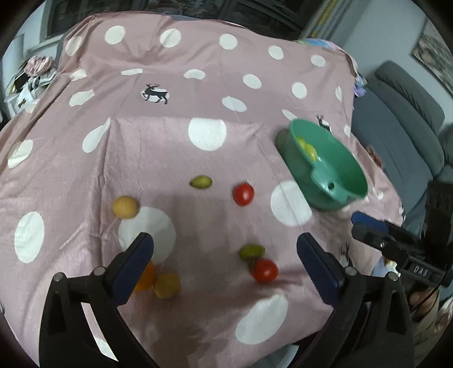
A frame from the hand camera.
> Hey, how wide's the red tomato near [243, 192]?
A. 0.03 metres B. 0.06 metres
A
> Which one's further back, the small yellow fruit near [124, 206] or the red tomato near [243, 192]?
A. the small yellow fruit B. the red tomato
B
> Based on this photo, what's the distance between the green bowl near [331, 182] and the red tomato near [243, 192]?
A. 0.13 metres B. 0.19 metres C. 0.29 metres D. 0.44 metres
A
